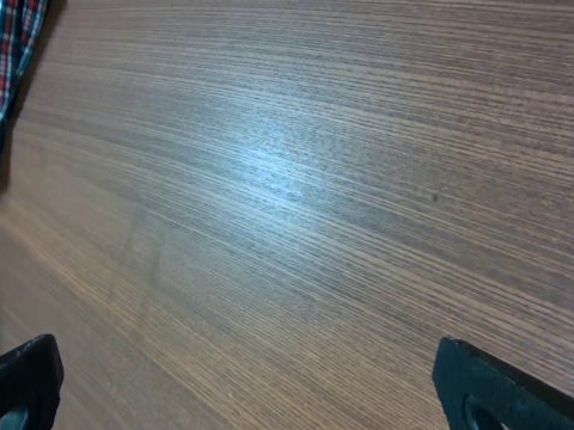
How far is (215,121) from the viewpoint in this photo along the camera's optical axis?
286 mm

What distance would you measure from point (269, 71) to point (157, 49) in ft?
0.403

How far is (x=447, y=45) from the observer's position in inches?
8.48

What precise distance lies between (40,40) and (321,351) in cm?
45.6

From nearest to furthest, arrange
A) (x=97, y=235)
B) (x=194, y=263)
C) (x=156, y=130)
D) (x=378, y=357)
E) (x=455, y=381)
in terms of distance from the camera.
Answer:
(x=455, y=381)
(x=378, y=357)
(x=194, y=263)
(x=156, y=130)
(x=97, y=235)

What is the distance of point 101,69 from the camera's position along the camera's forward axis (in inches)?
14.14

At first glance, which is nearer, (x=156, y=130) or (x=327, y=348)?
(x=327, y=348)

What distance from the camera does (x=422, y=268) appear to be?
8.27 inches

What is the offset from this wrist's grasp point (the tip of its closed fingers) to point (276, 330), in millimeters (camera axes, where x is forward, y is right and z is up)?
(151, 1, -38)

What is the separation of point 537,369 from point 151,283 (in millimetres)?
250

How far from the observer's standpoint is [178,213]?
0.294m

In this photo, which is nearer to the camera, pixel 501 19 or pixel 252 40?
pixel 501 19

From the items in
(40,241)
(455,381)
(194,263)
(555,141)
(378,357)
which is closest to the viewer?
(455,381)

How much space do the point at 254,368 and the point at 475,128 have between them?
0.191 m

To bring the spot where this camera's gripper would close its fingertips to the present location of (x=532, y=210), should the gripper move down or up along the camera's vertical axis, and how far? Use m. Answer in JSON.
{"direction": "up", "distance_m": 0.037}

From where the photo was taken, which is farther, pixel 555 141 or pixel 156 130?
pixel 156 130

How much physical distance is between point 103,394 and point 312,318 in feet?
0.678

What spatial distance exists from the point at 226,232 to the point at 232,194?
0.089 feet

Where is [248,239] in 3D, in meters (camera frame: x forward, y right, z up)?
(0.262, -0.027, -0.017)

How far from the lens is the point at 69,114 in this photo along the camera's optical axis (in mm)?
377

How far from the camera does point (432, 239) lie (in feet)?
0.687

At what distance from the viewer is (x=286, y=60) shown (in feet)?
0.860

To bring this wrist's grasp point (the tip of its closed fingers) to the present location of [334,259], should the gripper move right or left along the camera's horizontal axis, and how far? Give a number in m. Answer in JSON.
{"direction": "right", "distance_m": 0.035}

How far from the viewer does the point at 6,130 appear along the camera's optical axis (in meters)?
0.434

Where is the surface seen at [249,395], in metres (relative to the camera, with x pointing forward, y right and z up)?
(0.250, -0.025, -0.117)

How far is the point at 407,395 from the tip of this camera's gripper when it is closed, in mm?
146

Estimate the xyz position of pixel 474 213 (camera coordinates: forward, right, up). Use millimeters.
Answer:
(202, 93, 1)
